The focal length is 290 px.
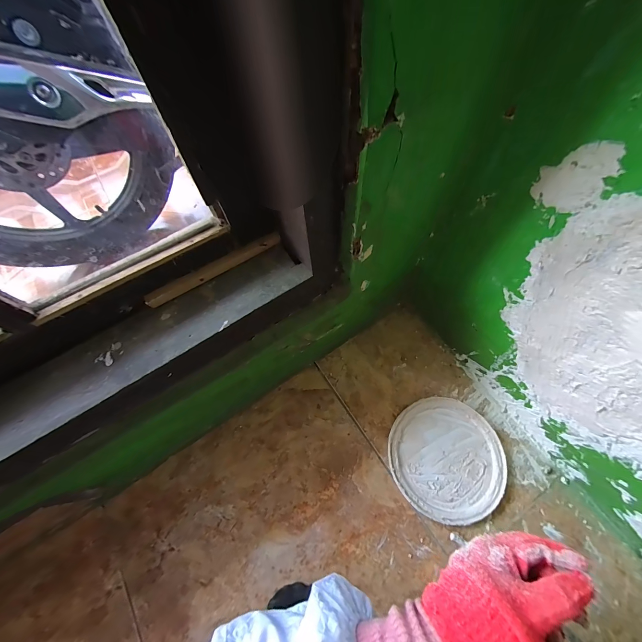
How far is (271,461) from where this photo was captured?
47.2 centimetres

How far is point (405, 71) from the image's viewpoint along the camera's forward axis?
0.599 ft

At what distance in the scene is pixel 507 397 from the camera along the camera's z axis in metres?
0.478

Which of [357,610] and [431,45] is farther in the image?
[357,610]

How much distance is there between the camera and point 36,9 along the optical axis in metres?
0.368

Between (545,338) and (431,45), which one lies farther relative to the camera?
(545,338)

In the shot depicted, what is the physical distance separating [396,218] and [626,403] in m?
0.328

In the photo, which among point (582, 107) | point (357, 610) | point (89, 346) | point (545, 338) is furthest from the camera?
point (545, 338)

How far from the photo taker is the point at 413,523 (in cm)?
43.1

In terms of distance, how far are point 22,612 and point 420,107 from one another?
77.1 centimetres

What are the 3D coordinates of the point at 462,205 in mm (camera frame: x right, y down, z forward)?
(179, -146, 363)

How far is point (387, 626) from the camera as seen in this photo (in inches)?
9.38

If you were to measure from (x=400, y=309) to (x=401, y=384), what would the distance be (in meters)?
0.150

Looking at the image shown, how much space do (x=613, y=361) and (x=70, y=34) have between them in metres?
0.819

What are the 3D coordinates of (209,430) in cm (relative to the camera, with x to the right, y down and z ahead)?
(-19.2, 18.8, 49.6)

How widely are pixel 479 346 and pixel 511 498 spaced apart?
23.5 cm

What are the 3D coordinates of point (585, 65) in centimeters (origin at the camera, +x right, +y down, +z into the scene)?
(19.6, -19.0, 21.3)

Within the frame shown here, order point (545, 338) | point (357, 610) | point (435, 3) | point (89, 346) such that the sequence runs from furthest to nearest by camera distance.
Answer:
point (545, 338)
point (89, 346)
point (357, 610)
point (435, 3)

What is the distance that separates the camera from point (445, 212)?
1.282ft

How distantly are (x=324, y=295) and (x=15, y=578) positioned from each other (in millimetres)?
656

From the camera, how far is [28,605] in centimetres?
40.4

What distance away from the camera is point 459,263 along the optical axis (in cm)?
42.5
